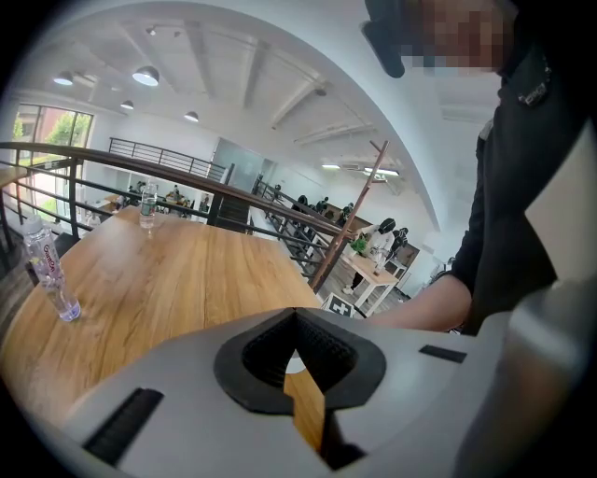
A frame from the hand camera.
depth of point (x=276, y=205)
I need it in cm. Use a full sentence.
From the lens, point (x=276, y=205) is about 97.6 cm away.
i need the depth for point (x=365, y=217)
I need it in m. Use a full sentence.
From the viewpoint of this photo, point (x=365, y=217) is 4.835 m away.
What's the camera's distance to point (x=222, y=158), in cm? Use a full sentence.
Seen from the camera, point (x=222, y=158) lies at a depth of 502.2 cm.
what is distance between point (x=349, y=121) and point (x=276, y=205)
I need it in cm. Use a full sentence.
As the crow flies, point (x=349, y=121) to point (x=276, y=205) is 370.9 cm.
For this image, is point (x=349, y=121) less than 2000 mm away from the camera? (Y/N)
N
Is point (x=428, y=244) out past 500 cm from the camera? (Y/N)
N
